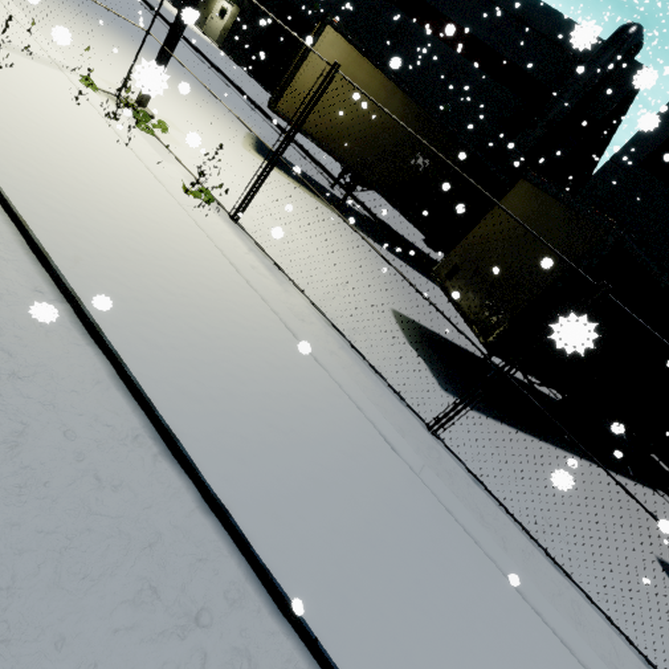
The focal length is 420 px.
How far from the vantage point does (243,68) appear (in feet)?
84.8

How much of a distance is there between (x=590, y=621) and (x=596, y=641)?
0.81 ft

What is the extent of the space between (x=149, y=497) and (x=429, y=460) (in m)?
4.01

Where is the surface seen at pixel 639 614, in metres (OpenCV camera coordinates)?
(4.60, 4.21, 7.05)

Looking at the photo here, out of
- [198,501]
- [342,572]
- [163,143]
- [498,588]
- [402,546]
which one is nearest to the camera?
[198,501]

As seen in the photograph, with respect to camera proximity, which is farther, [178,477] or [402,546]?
[402,546]

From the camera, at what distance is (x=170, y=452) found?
3385 mm

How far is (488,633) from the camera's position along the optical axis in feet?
13.6

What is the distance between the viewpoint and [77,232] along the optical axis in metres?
4.22

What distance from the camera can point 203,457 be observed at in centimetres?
337

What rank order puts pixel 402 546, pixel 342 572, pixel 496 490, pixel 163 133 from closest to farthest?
pixel 342 572
pixel 402 546
pixel 496 490
pixel 163 133

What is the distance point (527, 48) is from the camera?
1939cm

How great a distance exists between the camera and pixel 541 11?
18703mm

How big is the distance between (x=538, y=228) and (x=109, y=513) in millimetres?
7837

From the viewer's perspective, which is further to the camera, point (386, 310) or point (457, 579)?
point (386, 310)

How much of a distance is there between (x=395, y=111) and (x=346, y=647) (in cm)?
1257

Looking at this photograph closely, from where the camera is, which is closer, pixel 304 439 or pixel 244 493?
pixel 244 493

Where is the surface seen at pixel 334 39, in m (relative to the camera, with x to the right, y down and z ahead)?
(-0.02, -7.94, 10.81)

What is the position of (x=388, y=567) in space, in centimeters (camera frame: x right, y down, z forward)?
(46, 201, 388)

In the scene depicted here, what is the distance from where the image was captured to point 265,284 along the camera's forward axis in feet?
20.0

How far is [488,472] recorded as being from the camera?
22.8 feet

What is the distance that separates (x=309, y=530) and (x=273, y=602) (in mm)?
582

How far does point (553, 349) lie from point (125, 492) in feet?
25.1
